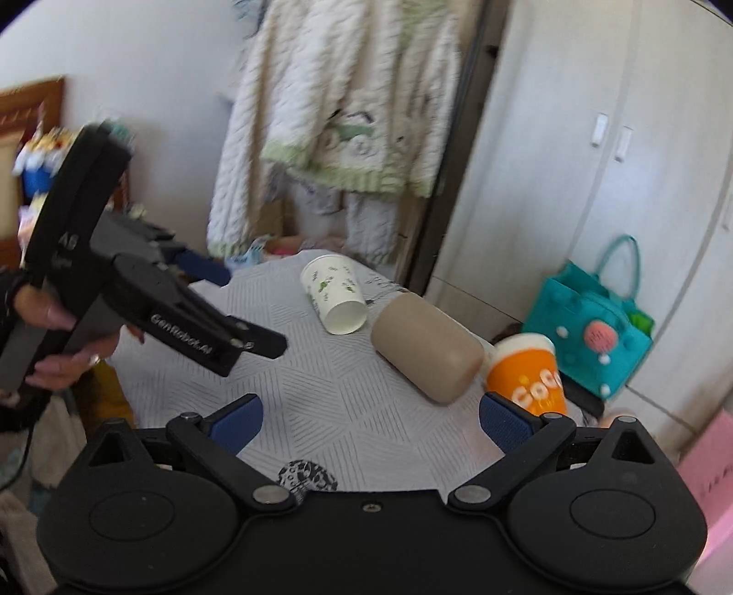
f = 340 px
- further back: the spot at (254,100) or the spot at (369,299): the spot at (254,100)
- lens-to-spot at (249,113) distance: 77.8cm
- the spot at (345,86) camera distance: 60.8cm
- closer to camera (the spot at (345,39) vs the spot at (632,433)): the spot at (632,433)
